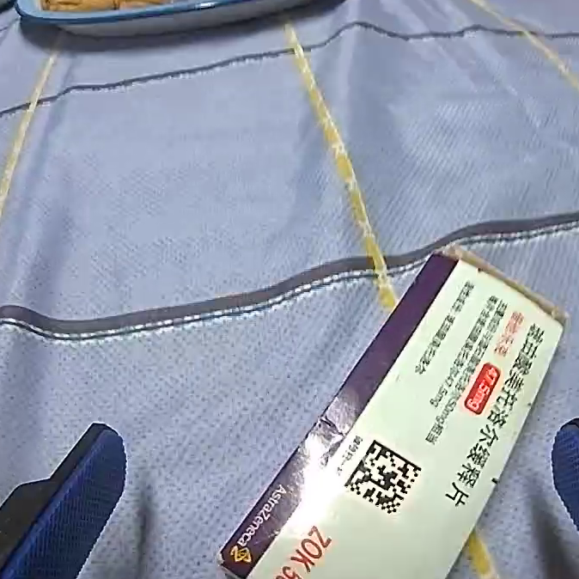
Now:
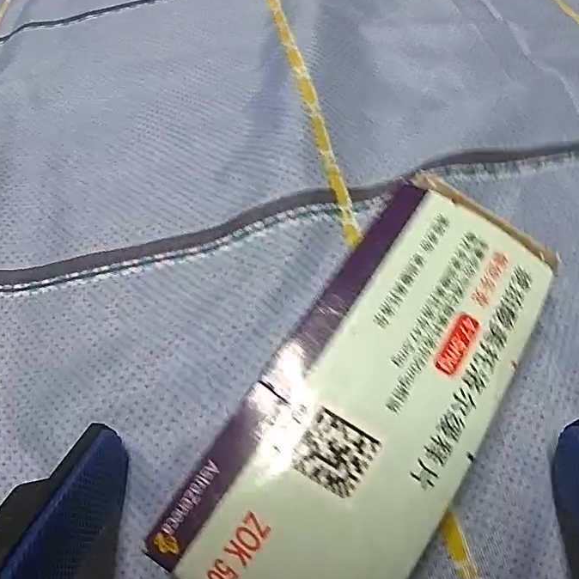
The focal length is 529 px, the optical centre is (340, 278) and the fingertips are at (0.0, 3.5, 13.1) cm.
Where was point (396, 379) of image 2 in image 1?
[433, 417]
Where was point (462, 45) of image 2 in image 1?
[480, 122]
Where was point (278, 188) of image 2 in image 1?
[323, 255]
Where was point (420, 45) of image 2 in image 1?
[443, 122]
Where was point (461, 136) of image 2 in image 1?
[481, 208]
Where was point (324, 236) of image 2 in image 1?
[364, 298]
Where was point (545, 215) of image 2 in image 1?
[555, 277]
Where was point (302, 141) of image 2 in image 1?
[342, 213]
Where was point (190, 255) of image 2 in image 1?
[246, 312]
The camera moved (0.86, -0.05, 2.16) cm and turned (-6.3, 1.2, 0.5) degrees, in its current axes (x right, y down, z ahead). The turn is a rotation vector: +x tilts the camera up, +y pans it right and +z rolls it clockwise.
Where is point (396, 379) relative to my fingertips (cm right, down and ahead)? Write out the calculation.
Same point in image 1: (433, 417)
Lens distortion: too large to triangulate
Estimated depth ≈ 10.0 cm
Right of the camera = (x − centre x) × depth ÷ focal length = (396 − 340) × 10.0 ÷ 529 = 1.1 cm
Down from the camera = (y − centre y) × depth ÷ focal length = (379 − 278) × 10.0 ÷ 529 = 1.9 cm
Offset = (right, down, depth) − fingertips = (1.1, 1.9, 10.0) − (0.0, 3.5, 13.1) = (1.1, -1.6, -3.1) cm
Between the fingers? no
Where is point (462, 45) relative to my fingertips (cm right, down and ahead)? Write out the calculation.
Same point in image 1: (480, 122)
Lens distortion: too large to triangulate
Estimated depth ≈ 20.1 cm
Right of the camera ≈ 5.1 cm
Down from the camera ≈ -9.7 cm
Offset = (right, down, depth) − fingertips = (5.1, -9.7, 20.1) − (0.0, 3.5, 13.1) = (5.1, -13.2, 7.0) cm
Between the fingers? no
